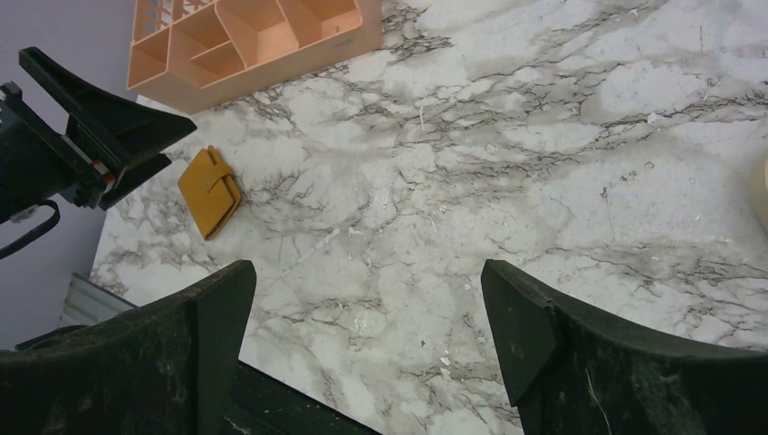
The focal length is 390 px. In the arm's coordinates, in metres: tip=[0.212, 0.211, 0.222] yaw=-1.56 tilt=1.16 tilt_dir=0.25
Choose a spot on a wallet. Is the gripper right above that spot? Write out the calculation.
Wallet: at (209, 189)
Going straight down, the gripper lands at: (498, 289)
Error right in the picture ~ -0.347 m
Error up in the picture ~ 0.135 m
Picture right, in the arm's axes = (cos(yaw), sin(yaw)) = (cos(-1.56), sin(-1.56)) = (0.011, -1.000)
Picture up, in the arm's axes = (-sin(yaw), cos(yaw)) = (1.000, 0.011)
Move = error right * picture right + error up * picture up = -0.347 * (0.011, -1.000) + 0.135 * (1.000, 0.011) = (0.131, 0.348) m
New position = tip + move = (0.212, 0.211) + (0.131, 0.348) = (0.343, 0.559) m
Length of the move = sqrt(0.131**2 + 0.348**2) = 0.372 m
Lined up (within 0.02 m)? 0.372 >= 0.02, so no
